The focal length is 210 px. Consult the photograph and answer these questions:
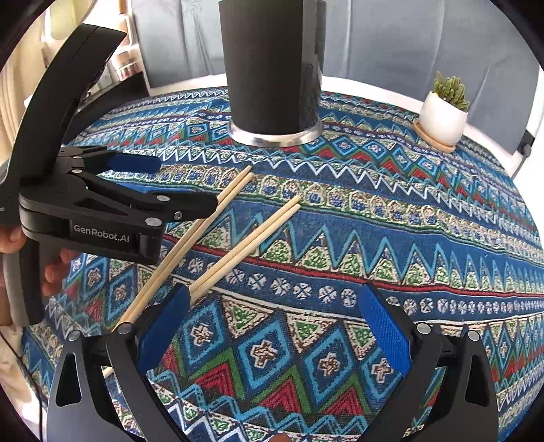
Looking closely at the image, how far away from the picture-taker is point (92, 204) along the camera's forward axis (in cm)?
6.7

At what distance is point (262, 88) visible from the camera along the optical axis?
0.536ft

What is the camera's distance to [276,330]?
10.7cm

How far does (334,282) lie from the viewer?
0.400 feet

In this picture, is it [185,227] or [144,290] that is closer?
[144,290]

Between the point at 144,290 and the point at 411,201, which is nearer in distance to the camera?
the point at 144,290

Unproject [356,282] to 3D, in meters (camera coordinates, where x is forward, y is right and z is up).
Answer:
(0.121, 0.054, -0.035)

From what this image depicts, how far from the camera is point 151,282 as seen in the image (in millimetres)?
124

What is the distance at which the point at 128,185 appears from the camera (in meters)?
0.184

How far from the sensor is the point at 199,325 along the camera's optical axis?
0.109 m

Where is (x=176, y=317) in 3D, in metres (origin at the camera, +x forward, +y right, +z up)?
(0.087, -0.046, -0.044)

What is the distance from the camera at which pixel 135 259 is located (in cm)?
7.4

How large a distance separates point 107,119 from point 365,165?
0.568 metres

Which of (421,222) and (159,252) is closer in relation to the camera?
(159,252)

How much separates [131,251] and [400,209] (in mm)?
191

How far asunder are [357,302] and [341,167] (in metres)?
0.125

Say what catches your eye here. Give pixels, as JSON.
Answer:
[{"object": "potted cactus", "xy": [444, 112]}]

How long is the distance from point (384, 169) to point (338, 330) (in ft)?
0.531
